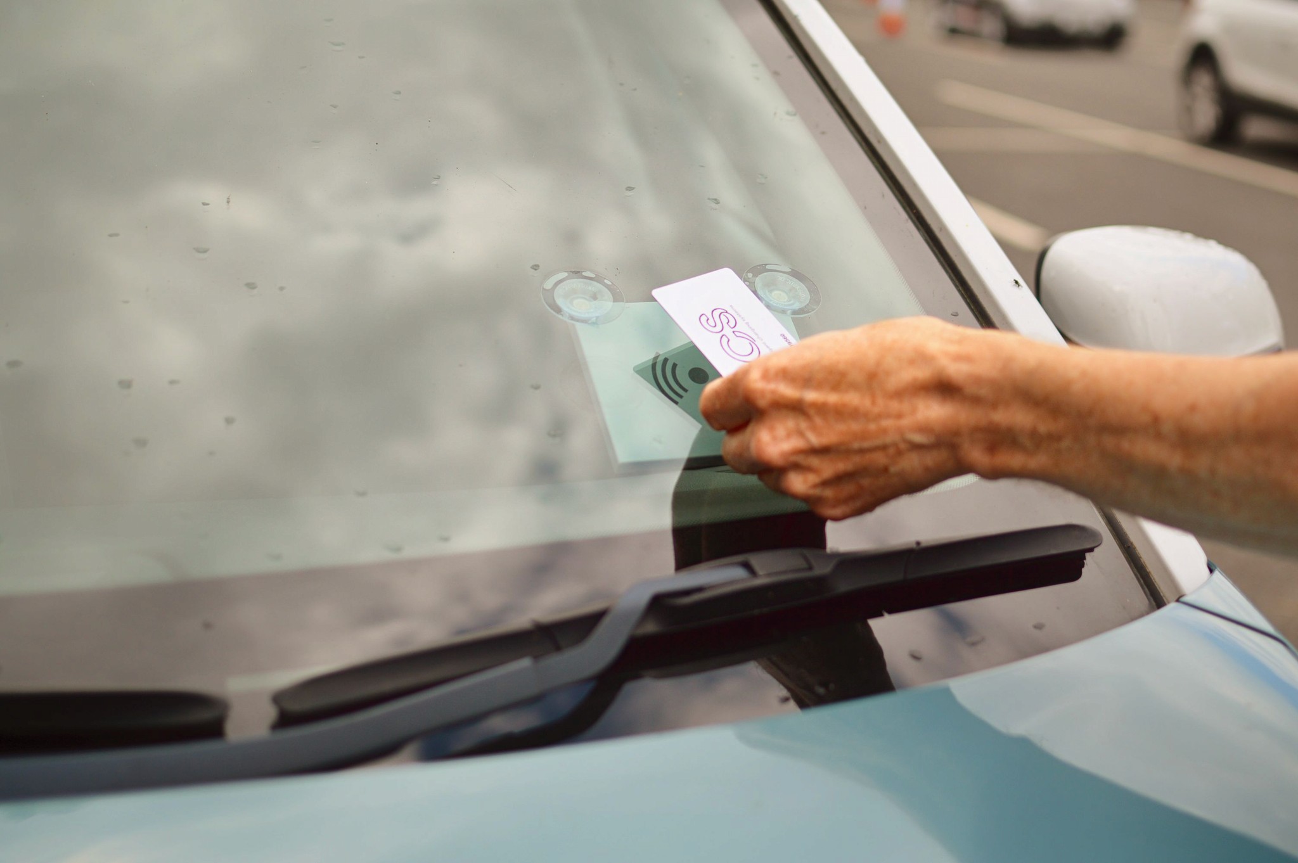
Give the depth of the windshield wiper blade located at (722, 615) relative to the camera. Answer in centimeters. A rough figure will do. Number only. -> 80
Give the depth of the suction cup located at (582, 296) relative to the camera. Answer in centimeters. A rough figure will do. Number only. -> 93
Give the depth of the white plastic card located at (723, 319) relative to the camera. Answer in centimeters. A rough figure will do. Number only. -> 94
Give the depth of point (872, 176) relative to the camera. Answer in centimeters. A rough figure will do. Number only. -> 104
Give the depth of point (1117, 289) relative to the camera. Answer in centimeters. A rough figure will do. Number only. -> 105
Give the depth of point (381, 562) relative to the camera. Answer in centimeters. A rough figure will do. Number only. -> 80
